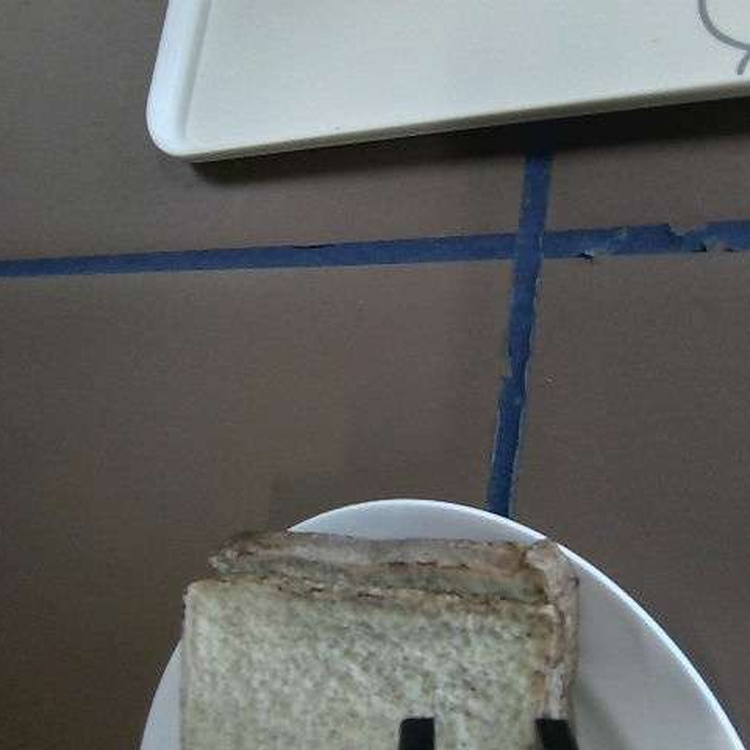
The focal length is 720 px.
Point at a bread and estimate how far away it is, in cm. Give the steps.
Location: (322, 639)
Edges: (183, 641), (575, 641)
Span in the image = 575 − 183 = 392 px
True span ≈ 11.6 cm
Distance = focal length × true span / span in the image = 720 × 11.6 / 392 = 21.3 cm
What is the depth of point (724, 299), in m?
0.222
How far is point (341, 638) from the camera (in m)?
0.197
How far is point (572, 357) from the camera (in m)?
0.241
